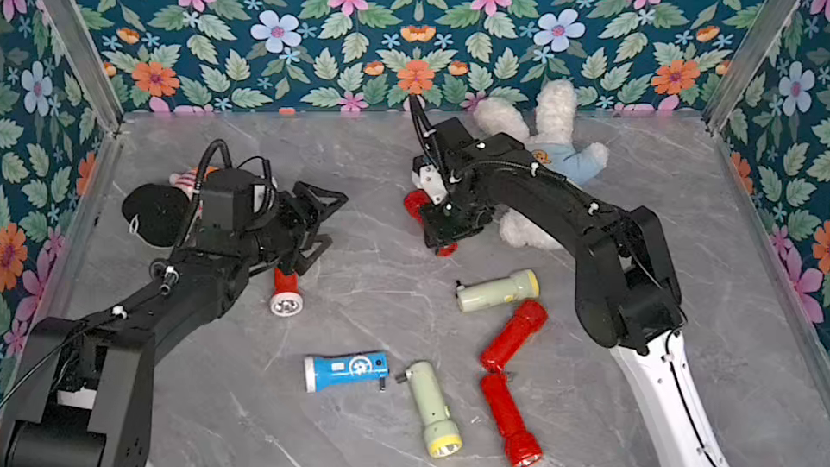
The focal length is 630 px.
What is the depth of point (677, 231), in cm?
105.5
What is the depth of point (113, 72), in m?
1.19
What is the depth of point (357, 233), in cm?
105.6
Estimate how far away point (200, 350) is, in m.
0.94
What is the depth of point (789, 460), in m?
0.83
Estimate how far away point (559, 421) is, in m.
0.86
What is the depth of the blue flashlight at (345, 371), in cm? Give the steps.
Edge pixels: (302, 371), (388, 371)
Real size ≈ 12.0 cm
Apparent size = 388 − 302 = 86 px
Distance from the camera = focal length × real size / apparent size = 630 × 12.0 / 86 = 87.9 cm
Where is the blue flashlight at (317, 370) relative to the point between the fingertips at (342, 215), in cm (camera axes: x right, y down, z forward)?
-3.0, 20.9, -4.0
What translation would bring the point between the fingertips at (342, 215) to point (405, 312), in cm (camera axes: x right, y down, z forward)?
9.4, 15.4, 6.6
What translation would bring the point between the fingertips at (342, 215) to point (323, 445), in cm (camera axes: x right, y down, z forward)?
-2.0, 30.4, -5.8
